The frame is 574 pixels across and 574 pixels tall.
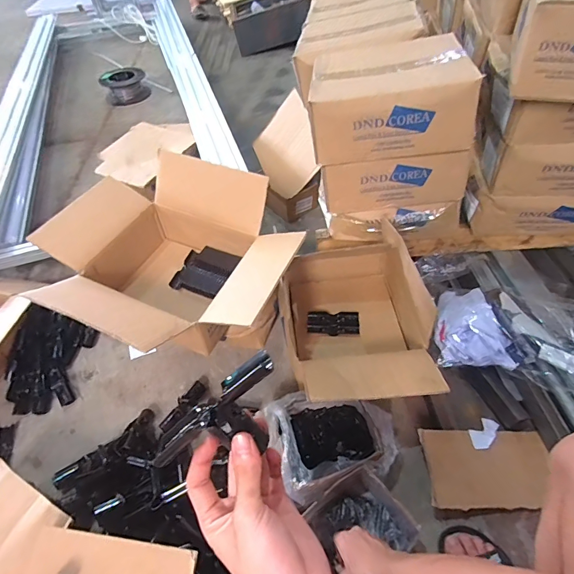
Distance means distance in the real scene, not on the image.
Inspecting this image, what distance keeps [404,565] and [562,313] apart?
24.21 inches

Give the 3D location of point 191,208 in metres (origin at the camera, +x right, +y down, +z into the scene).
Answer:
(-0.237, -0.194, 0.963)

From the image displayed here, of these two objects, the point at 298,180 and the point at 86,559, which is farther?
the point at 298,180

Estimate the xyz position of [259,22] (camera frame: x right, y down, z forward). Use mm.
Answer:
(-156, -1515, 2222)

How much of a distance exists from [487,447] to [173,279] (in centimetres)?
79.7

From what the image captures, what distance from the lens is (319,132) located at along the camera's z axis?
2.530 feet

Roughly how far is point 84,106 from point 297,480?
6.887 feet

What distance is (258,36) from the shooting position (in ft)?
7.40

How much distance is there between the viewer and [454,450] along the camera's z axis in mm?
772

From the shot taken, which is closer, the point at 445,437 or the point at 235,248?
the point at 445,437

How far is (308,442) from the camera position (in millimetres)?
827

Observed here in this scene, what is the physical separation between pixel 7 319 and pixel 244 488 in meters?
0.90

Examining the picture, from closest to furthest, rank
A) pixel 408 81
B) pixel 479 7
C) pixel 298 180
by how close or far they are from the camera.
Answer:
1. pixel 408 81
2. pixel 479 7
3. pixel 298 180

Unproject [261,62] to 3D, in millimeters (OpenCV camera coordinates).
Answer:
(-140, -1253, 2172)

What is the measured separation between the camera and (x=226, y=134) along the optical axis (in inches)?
52.38

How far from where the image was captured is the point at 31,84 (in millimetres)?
1794

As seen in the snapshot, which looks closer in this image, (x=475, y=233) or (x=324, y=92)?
(x=324, y=92)

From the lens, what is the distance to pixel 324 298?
1079mm

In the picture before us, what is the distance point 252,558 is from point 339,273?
0.87 m

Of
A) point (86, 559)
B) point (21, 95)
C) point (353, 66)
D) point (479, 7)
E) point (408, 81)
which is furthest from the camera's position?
point (21, 95)

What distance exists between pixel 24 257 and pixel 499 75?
1.34m

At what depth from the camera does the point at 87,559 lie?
588 mm

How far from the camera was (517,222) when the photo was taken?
966mm
